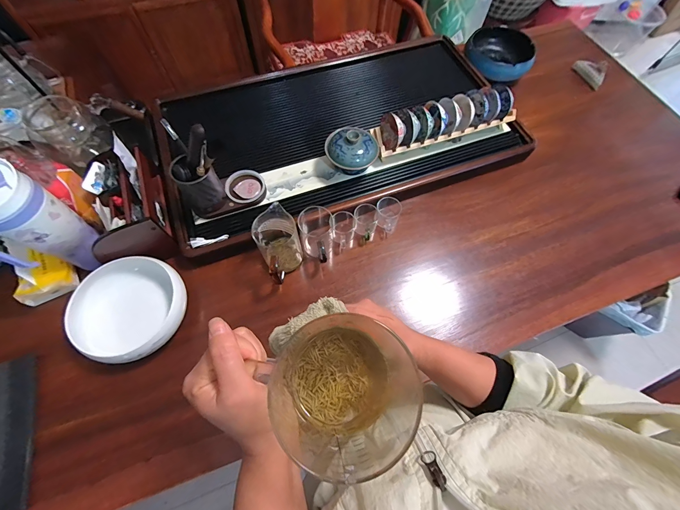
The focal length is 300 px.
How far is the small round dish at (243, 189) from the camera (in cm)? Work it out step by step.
Edge pixels: (224, 187), (266, 187)
Actual size ≈ 9.3 cm
Size in the image = 266 - 224 = 42 px
Depth = focal length × actual size / size in the image = 300 × 9.3 / 42 = 66.4 cm
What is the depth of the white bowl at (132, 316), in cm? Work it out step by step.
Edge pixels: (65, 309), (186, 309)
Actual size ≈ 22.4 cm
Size in the image = 186 - 65 = 121 px
Depth = focal length × actual size / size in the image = 300 × 22.4 / 121 = 55.5 cm
